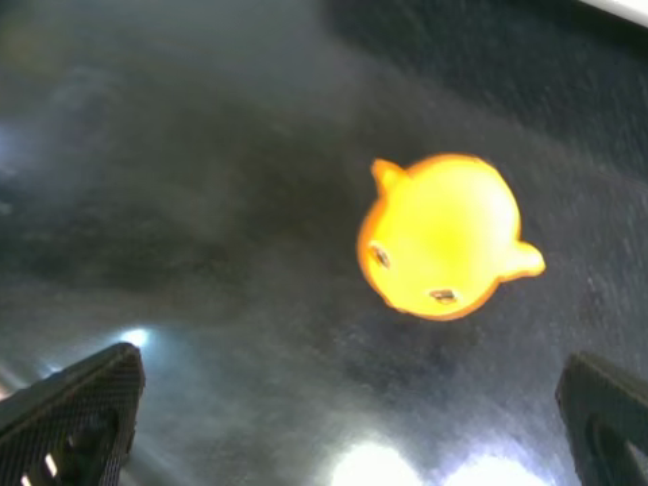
the spot at [182, 131] vs the orange duck toy located at [443, 236], which is further away
Answer: spot at [182, 131]
need distance the orange duck toy located at [443, 236] to the spot at [596, 458]
Report lengths in cm. Just the number.
Answer: 8.0
Can you tell how far the spot at [438, 323] is from the camera (cm)? Just the number.
Answer: 27.9
